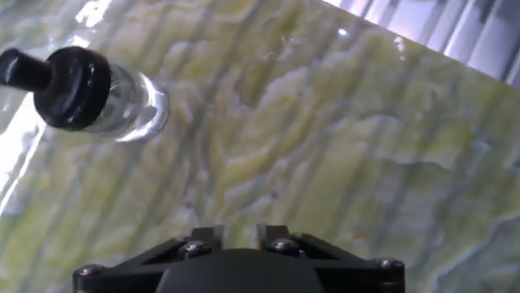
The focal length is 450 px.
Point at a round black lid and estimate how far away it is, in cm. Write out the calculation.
Location: (68, 80)
Edge pixels: (53, 54), (53, 125)
Apparent size = 125 - 54 = 71 px
Physical size ≈ 4.5 cm
Depth = focal length * physical size / apparent size = 450 * 4.5 / 71 = 28.5 cm
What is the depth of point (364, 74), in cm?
43.5
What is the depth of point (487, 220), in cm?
43.2
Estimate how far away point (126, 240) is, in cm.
42.9
